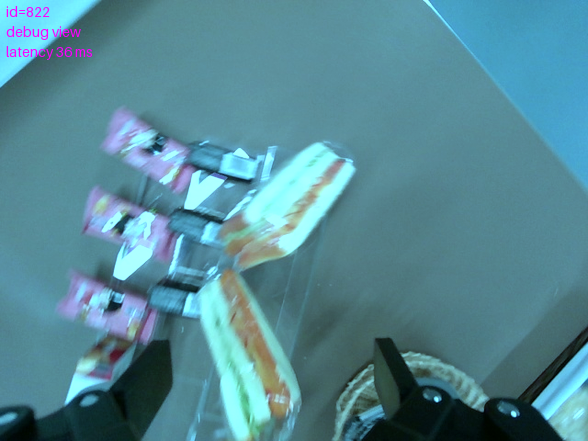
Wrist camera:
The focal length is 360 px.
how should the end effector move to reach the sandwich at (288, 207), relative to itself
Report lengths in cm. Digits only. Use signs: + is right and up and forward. (0.1, 4.8, 12.8)
